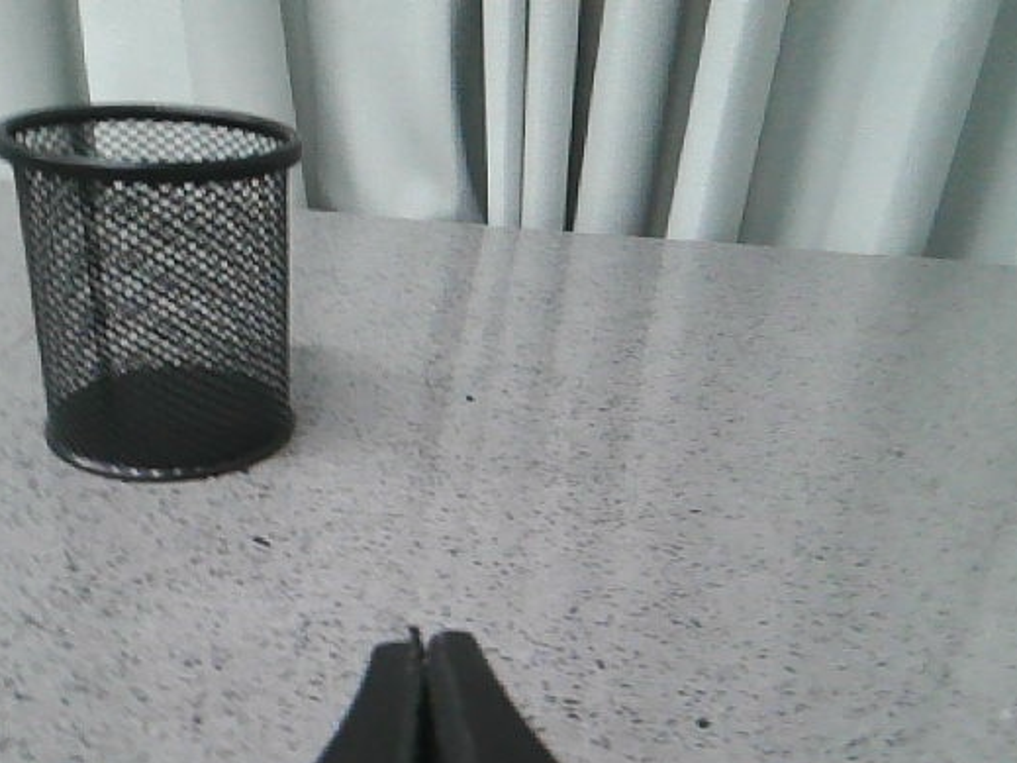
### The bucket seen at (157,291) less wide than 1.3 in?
nope

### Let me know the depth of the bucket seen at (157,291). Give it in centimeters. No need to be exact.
27 cm

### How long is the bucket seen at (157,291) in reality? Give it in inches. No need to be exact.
5 in

